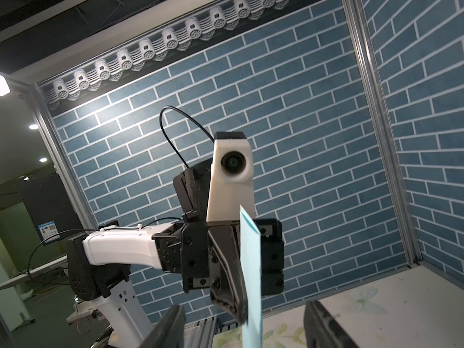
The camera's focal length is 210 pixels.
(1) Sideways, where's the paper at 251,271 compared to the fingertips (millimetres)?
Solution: 6 millimetres to the right
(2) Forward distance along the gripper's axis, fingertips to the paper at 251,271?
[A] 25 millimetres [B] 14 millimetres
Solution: [A] 25 millimetres
